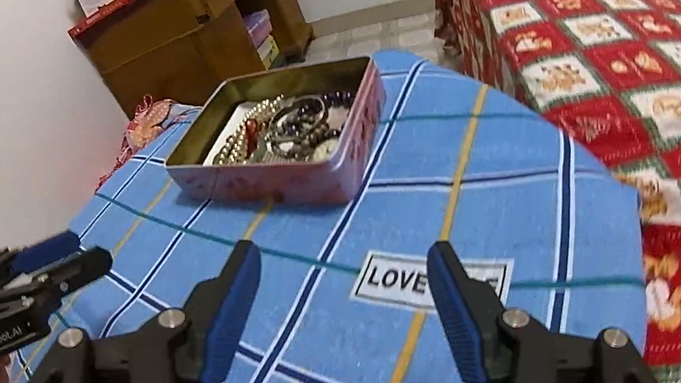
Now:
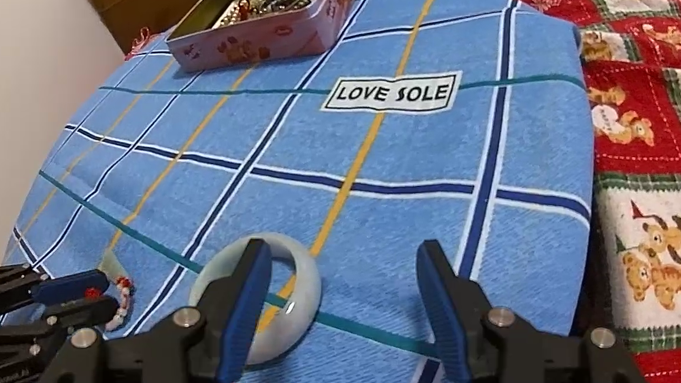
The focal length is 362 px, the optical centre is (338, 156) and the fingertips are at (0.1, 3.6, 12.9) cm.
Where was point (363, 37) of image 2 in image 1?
[392, 188]
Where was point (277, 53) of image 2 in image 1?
[293, 199]
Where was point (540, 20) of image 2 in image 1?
[601, 191]
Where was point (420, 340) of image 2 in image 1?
out of view
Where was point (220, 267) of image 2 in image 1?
out of view
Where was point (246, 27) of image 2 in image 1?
[257, 171]
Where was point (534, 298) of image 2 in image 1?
out of view
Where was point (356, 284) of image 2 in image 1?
out of view
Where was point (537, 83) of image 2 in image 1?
[598, 289]
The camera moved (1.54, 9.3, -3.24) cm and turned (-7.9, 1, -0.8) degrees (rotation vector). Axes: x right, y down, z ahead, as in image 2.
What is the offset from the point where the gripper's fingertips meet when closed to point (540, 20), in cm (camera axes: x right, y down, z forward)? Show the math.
Same point in image 1: (601, 191)
Lens distortion: too large to triangulate
Depth: about 21.2 cm
Right of the camera: about 14.2 cm
Down from the camera: about -9.5 cm
Offset = (right, down, depth) - fingertips = (14.2, -9.5, 21.2) - (0.1, 3.6, 12.9) = (14.1, -13.1, 8.3) cm
If I closed now, would that point be between the fingertips? no
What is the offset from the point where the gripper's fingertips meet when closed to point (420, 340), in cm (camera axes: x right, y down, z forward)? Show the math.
Same point in image 1: out of view, so can't triangulate
Depth: about 12.8 cm
Right of the camera: about 3.3 cm
Down from the camera: about 7.4 cm
Offset = (right, down, depth) - fingertips = (3.3, 7.4, 12.8) - (0.1, 3.6, 12.9) = (3.2, 3.8, -0.1) cm
If I closed now, would that point be between the fingertips? no
